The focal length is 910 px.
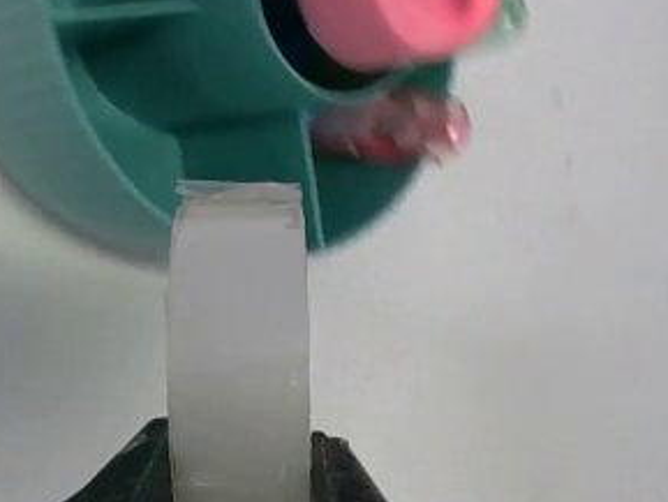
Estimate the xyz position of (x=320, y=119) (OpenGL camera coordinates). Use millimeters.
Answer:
(-5, 45, -319)

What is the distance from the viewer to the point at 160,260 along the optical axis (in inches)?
13.59

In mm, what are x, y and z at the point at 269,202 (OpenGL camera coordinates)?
(-10, 7, -135)

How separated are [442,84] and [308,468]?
0.209m

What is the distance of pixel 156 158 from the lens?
314mm

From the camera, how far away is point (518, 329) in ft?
1.630

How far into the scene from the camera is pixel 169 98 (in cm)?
27.9

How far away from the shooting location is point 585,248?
1.764 feet

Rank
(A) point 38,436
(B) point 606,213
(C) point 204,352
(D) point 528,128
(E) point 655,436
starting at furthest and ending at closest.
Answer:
1. (E) point 655,436
2. (B) point 606,213
3. (D) point 528,128
4. (A) point 38,436
5. (C) point 204,352

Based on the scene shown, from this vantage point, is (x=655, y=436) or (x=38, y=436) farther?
(x=655, y=436)

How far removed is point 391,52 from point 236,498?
134mm

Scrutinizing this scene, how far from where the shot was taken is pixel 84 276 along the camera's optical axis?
0.324 m

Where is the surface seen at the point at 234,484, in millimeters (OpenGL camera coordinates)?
(-14, -32, -123)

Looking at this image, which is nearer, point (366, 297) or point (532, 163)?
point (366, 297)

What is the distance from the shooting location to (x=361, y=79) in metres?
0.252

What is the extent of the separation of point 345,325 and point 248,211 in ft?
0.928

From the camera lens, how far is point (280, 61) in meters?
0.233

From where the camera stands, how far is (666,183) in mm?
594

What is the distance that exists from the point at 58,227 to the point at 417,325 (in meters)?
0.191

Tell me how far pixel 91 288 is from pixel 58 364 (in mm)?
30

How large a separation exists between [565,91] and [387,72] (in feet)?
0.936

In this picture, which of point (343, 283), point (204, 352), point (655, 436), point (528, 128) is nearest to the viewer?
point (204, 352)

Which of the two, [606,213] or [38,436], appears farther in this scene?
[606,213]
